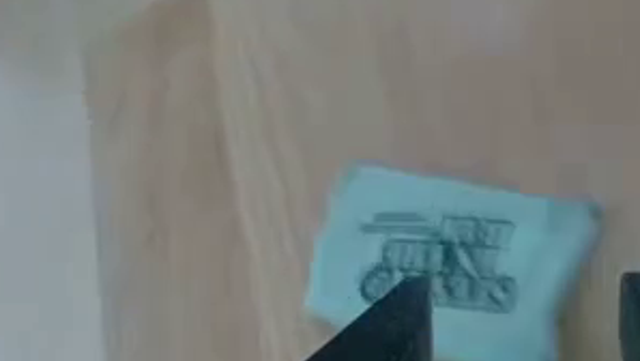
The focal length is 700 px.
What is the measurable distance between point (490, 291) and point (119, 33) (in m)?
0.145

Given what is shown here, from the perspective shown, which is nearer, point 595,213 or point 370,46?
point 595,213

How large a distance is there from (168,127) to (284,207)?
0.048 meters

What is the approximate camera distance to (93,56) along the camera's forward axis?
22.2cm

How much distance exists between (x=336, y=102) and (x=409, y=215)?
39 mm

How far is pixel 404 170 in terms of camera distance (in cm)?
14.6

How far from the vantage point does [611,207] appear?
0.118 m

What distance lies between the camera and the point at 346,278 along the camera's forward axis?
0.468 feet

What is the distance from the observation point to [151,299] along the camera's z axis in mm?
181

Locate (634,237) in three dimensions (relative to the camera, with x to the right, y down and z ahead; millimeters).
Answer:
(55, 10, 114)

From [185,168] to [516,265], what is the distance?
9.6 centimetres

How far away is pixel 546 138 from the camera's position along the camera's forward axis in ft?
0.423

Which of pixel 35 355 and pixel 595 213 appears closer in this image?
pixel 595 213

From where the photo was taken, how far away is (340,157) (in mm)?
157

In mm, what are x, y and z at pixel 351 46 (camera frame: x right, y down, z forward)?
(8, -31, 164)

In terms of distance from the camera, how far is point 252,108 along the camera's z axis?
6.99 inches

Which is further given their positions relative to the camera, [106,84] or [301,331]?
[106,84]

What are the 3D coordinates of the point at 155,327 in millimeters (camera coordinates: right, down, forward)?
(-38, 35, 178)

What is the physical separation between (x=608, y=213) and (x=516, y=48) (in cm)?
4.0

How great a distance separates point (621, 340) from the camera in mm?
105

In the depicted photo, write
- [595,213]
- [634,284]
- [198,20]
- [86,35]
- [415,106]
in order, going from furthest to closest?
[86,35]
[198,20]
[415,106]
[595,213]
[634,284]

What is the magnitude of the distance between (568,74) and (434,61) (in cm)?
3.1

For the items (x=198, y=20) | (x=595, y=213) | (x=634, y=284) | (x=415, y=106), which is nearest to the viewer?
(x=634, y=284)
